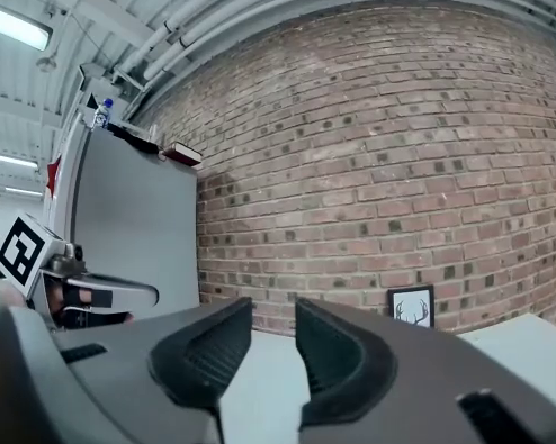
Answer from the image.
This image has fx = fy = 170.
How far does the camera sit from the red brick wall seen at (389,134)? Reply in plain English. About 517 mm.
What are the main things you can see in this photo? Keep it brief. Brick wall, grey panel, framed antler picture, bottle, gripper, ceiling pipes
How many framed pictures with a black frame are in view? One
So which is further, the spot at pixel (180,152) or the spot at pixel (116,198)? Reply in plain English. The spot at pixel (180,152) sits farther back.
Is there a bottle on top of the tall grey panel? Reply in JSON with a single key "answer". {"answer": "yes"}
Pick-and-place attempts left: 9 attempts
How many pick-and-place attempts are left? 9 attempts
